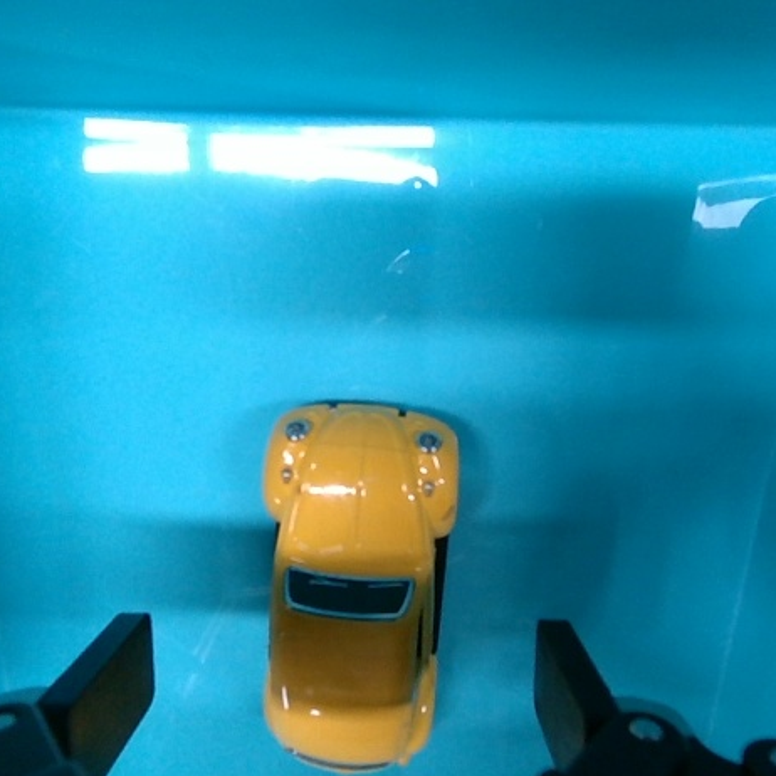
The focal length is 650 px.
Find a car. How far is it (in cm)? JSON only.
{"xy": [348, 555], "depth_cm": 15.4}
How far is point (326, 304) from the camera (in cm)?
16.8
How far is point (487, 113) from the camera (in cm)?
14.7
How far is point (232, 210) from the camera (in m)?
0.162
